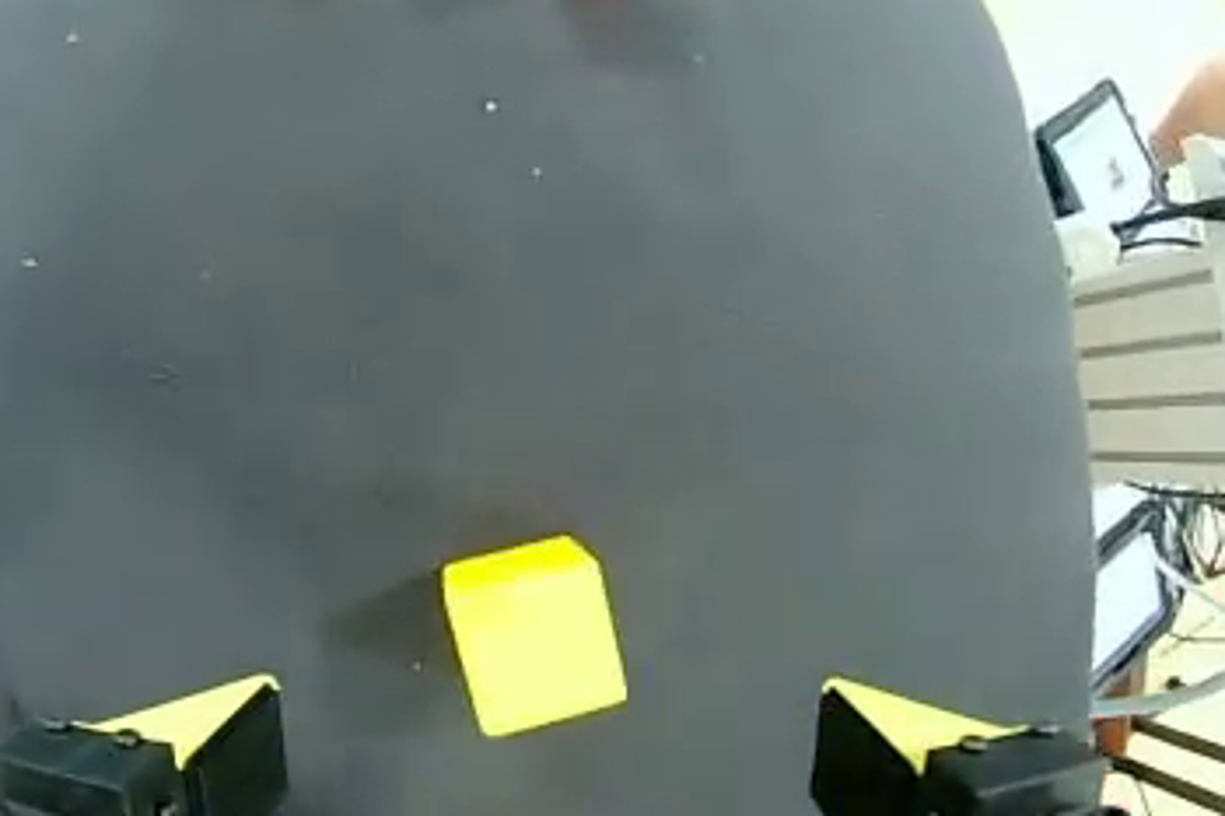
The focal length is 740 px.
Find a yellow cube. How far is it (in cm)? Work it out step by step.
Position in the image: (533, 635)
Edges: (457, 655), (610, 616)
Apparent size = sqrt((610 - 457)^2 + (655 - 616)^2) = 158 px
Actual size ≈ 3.0 cm
Depth = focal length * actual size / apparent size = 740 * 3.0 / 158 = 14.1 cm
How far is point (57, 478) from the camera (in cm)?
15.1
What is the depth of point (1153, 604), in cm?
70.1
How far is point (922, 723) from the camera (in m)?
0.084
